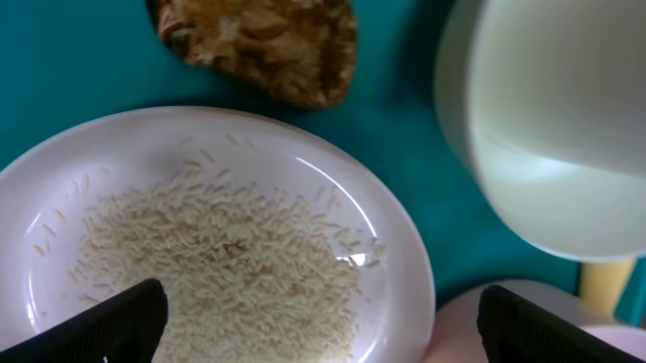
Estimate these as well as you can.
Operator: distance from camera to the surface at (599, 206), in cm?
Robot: 10.7 cm
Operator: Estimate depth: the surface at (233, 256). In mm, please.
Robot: 137 mm
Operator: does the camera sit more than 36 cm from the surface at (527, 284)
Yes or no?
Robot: No
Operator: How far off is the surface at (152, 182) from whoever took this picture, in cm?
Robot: 12.6 cm
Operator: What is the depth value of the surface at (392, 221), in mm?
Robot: 139 mm
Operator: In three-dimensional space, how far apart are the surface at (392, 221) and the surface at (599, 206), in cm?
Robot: 7.0 cm
